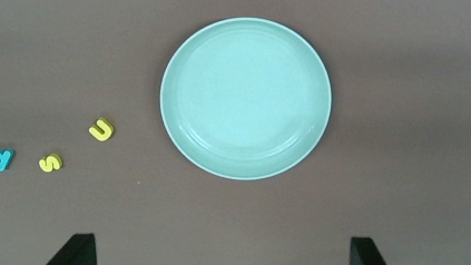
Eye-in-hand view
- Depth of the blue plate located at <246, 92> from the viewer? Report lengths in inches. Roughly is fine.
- 20 inches
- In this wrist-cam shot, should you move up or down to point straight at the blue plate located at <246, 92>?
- up
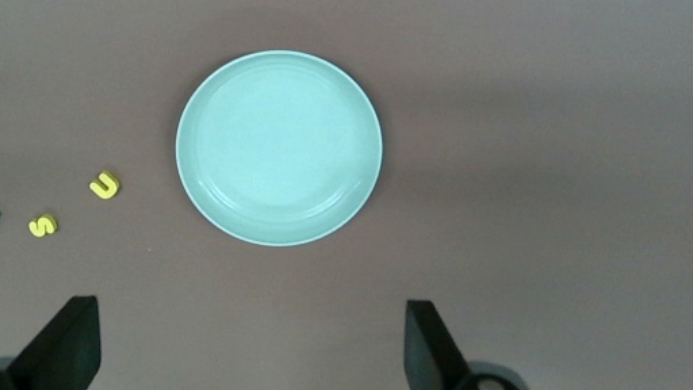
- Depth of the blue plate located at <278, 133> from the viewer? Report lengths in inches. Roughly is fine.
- 20 inches
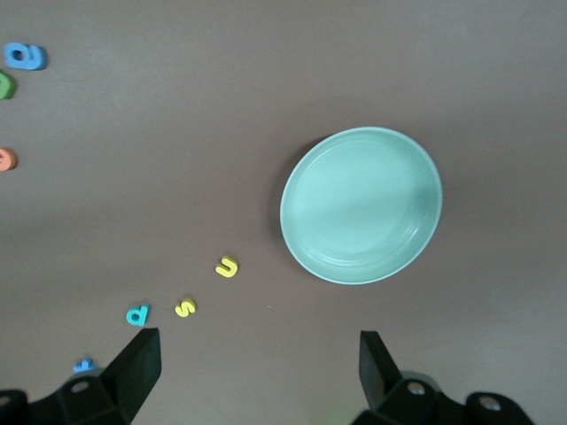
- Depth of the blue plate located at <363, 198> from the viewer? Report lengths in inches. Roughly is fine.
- 17 inches
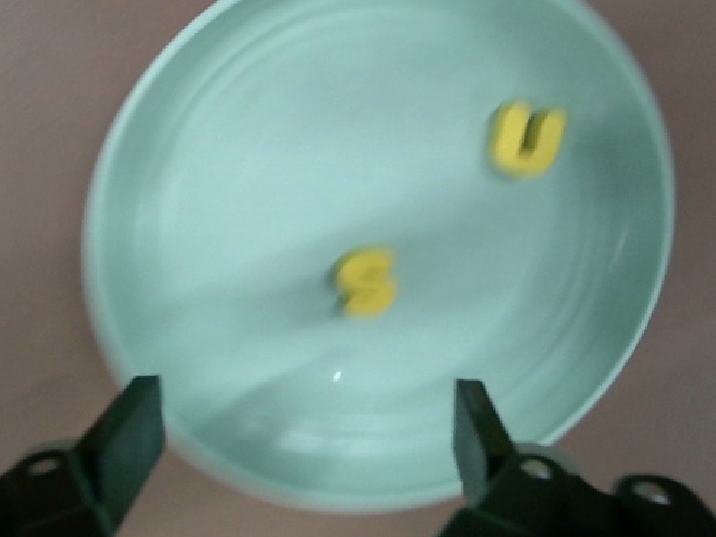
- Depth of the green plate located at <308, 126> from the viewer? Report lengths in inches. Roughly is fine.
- 8 inches
